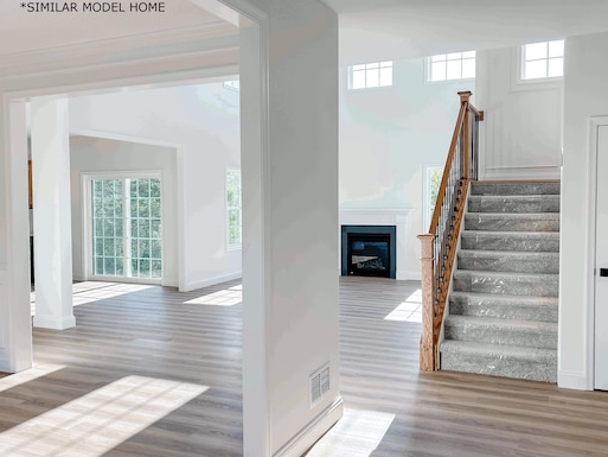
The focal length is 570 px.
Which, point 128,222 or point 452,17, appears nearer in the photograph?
point 452,17

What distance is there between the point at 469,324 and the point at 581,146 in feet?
5.62

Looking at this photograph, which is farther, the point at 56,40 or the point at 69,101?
the point at 69,101

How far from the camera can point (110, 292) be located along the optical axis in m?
8.79

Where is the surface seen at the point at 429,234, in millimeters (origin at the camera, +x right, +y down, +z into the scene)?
(1040, 48, 4746)

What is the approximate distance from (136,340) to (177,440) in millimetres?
2632

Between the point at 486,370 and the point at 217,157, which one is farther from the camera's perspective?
the point at 217,157

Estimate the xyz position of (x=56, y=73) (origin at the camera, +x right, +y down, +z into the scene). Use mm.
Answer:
(-2016, -1263, 4546)

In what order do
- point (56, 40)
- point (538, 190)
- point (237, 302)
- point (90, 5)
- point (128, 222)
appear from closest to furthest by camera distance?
point (90, 5)
point (56, 40)
point (538, 190)
point (237, 302)
point (128, 222)

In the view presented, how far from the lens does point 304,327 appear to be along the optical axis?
3.28 m

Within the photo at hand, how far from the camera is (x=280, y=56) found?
2.95 m

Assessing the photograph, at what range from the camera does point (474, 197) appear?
6.44 m

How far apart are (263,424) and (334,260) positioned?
1268 millimetres

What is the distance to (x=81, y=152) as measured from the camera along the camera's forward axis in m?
10.1

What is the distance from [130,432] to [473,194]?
15.3 feet

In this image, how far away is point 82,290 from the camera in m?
8.99

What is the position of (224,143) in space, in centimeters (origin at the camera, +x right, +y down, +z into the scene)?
(-141, -151, 1002)

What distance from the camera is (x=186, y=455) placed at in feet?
10.5

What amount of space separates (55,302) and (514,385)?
4.90 metres

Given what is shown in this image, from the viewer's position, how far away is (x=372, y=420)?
3717mm

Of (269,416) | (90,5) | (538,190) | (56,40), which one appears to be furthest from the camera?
(538,190)

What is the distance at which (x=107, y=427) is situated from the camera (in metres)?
3.57

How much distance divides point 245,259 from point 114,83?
2280 millimetres
